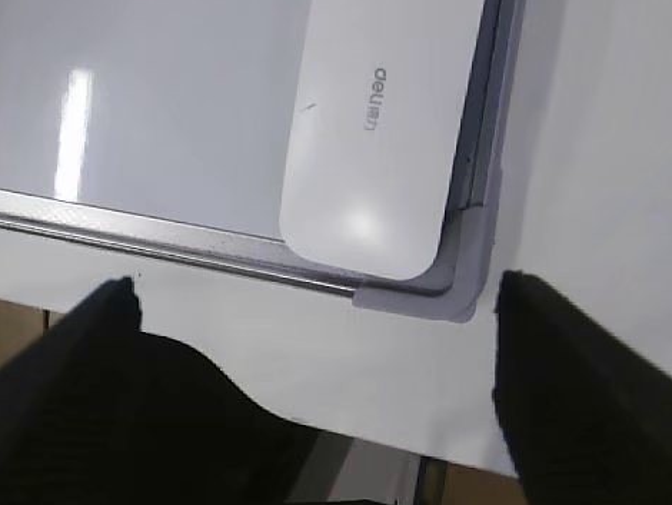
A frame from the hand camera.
How far would my fingertips travel in a straight line to get to the eraser?
Answer: 14.5 centimeters
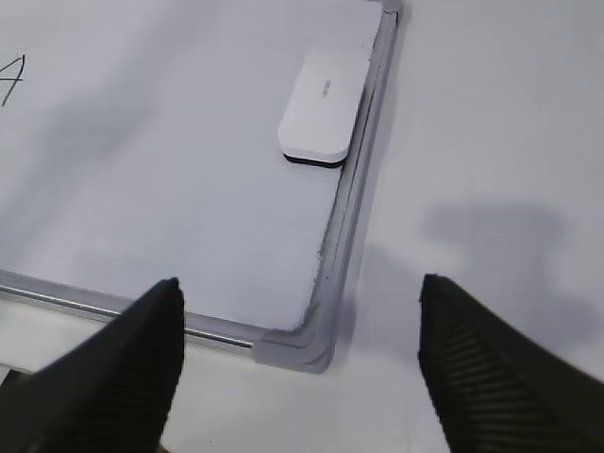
How far would my fingertips travel in a straight line to get to the eraser?
Answer: 30.3 centimeters
